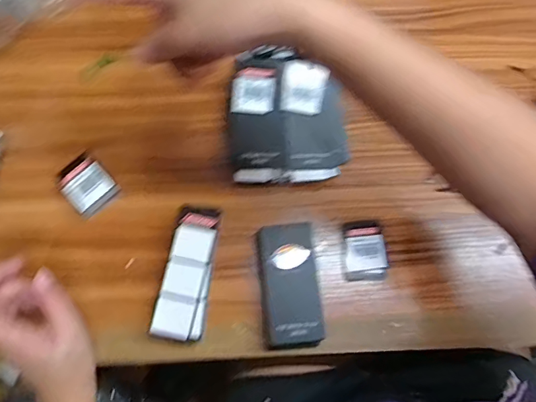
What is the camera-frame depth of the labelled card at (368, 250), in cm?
45.2
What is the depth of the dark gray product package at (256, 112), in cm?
45.6
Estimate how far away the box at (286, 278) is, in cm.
42.9
